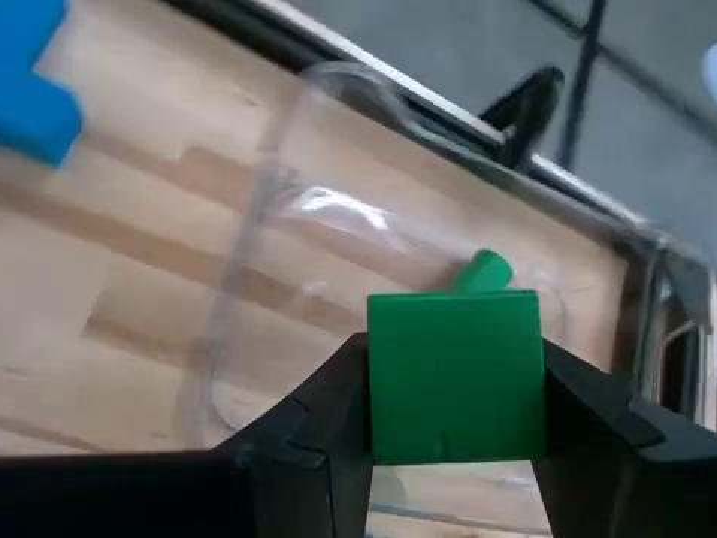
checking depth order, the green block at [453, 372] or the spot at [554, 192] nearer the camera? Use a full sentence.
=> Between the green block at [453, 372] and the spot at [554, 192], the one more in the foreground is the green block at [453, 372].
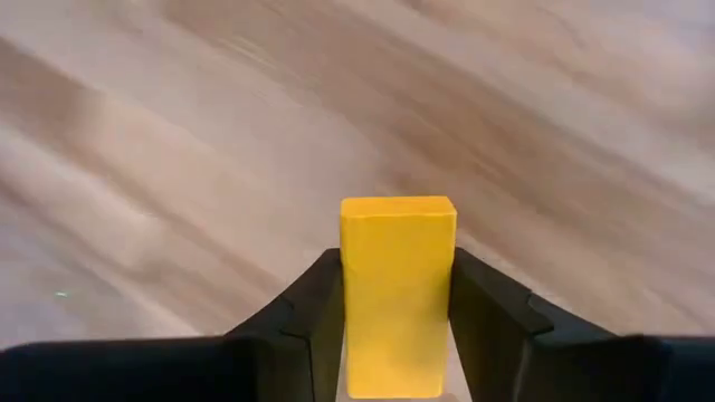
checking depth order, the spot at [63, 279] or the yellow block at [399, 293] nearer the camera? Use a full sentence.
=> Between the spot at [63, 279] and the yellow block at [399, 293], the one more in the foreground is the yellow block at [399, 293].
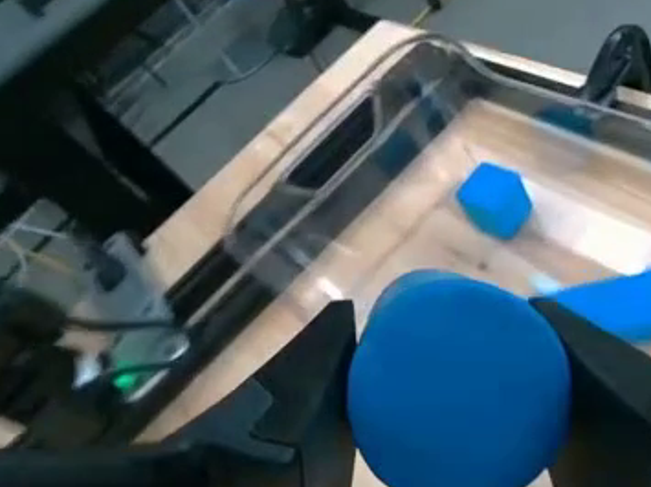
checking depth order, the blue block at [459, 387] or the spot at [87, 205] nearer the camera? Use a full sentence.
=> Between the blue block at [459, 387] and the spot at [87, 205], the one more in the foreground is the blue block at [459, 387].
